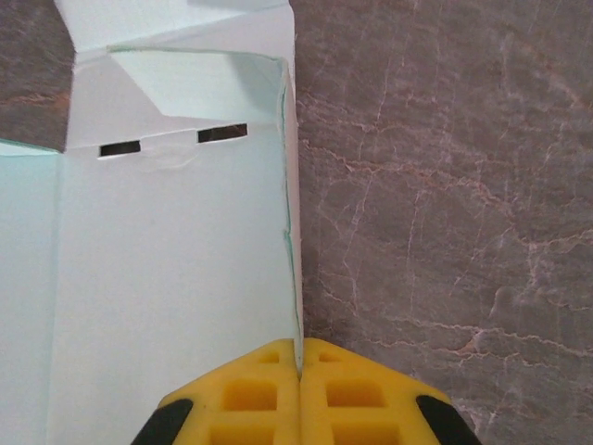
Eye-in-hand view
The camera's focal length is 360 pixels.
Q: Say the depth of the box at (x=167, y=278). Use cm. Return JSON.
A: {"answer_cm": 13.4}
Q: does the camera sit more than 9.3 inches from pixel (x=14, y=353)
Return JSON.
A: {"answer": false}
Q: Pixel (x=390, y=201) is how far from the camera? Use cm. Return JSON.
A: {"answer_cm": 15.5}
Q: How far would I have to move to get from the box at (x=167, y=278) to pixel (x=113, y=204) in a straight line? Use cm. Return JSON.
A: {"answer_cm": 3.8}
